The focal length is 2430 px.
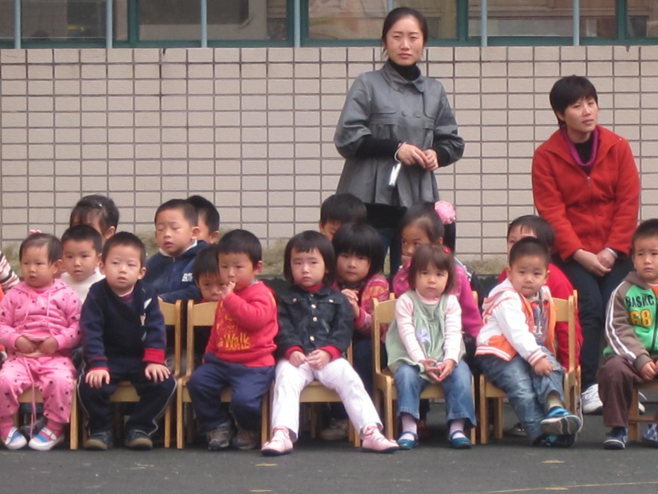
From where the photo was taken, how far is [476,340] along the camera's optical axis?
12.3m

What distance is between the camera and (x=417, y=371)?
468 inches

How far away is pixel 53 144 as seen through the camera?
17.7 m

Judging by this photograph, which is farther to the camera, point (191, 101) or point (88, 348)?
point (191, 101)

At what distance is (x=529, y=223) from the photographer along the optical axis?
13.0 meters

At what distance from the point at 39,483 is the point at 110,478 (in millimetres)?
359

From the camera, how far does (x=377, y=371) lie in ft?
40.2

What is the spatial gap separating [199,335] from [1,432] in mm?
1331

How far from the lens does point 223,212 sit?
1768cm

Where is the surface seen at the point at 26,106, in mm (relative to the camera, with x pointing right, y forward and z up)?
(-2200, 17643, 1024)

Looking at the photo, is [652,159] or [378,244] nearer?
[378,244]

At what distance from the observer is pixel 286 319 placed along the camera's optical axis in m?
12.1

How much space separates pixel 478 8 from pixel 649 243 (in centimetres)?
591

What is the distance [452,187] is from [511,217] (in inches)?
19.1

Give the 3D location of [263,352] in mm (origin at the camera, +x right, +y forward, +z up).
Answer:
(-322, 11908, -516)

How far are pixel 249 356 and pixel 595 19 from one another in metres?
6.69

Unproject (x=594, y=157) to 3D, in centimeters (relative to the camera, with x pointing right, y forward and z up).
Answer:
(150, 1365, 51)

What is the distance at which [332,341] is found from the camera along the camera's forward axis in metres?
12.0

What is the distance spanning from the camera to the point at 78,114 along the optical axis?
17657 millimetres

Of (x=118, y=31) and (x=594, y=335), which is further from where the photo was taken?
(x=118, y=31)

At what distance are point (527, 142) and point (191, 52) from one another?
2516 mm
